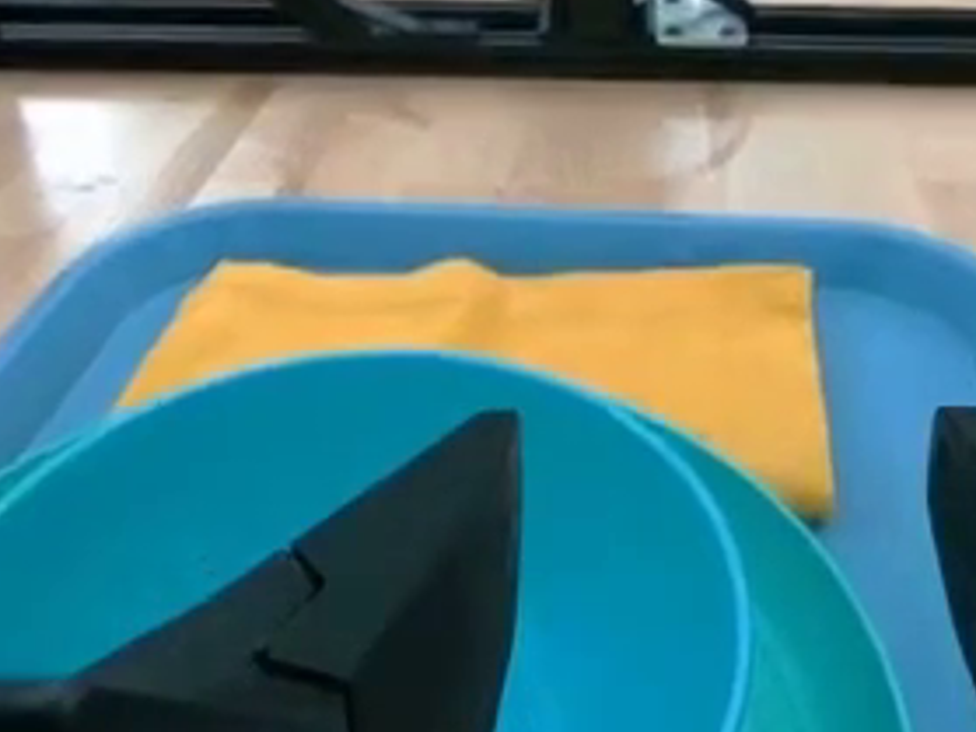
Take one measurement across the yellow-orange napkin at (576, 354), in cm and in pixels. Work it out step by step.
Actual size ≈ 22.9 cm
Edges: (190, 291), (818, 394)
Size in the image = √((818 - 190)² + (394 - 291)²) = 636 px
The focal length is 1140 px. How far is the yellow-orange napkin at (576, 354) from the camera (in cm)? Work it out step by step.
Depth = focal length × actual size / size in the image = 1140 × 22.9 / 636 = 41.0 cm
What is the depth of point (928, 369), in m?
0.397
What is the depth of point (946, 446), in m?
0.102
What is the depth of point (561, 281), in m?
0.424
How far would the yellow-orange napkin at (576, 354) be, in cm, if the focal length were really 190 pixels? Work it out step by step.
Depth = focal length × actual size / size in the image = 190 × 22.9 / 636 = 6.8 cm
